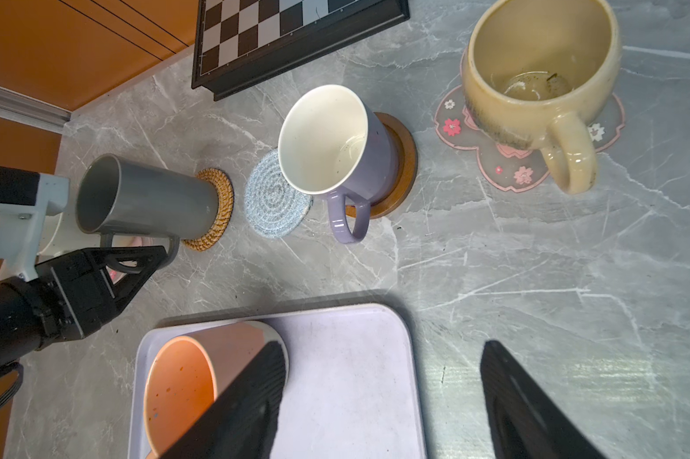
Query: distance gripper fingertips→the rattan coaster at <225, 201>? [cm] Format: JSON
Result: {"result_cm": 36.7}
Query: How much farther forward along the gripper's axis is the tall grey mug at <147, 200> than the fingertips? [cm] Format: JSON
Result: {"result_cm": 22.1}
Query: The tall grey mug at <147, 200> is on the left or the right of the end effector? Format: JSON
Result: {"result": "left"}
